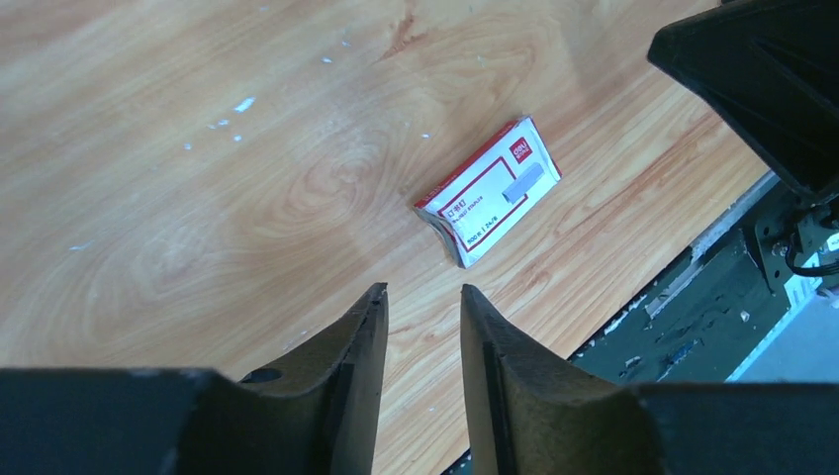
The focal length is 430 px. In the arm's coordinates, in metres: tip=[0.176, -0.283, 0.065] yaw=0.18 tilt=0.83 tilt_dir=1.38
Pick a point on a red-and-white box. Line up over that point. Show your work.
Red-and-white box: at (473, 207)
Spot straight below the gripper: (378, 262)
Error right in the image ≈ 0.043 m
Error up in the image ≈ 0.027 m
Image right, in the arm's axes = (cos(yaw), sin(yaw)) = (cos(0.18), sin(0.18)) = (0.984, 0.179)
Image up, in the arm's axes = (-sin(yaw), cos(yaw)) = (-0.179, 0.984)
Move = error right * image right + error up * image up = 0.043 * (0.984, 0.179) + 0.027 * (-0.179, 0.984) = (0.037, 0.034) m
New position = tip + move = (0.176, -0.283) + (0.037, 0.034) = (0.213, -0.249) m
Length of the move = sqrt(0.037^2 + 0.034^2) = 0.050 m
Already lined up (within 0.02 m)? 0.050 >= 0.02, so no
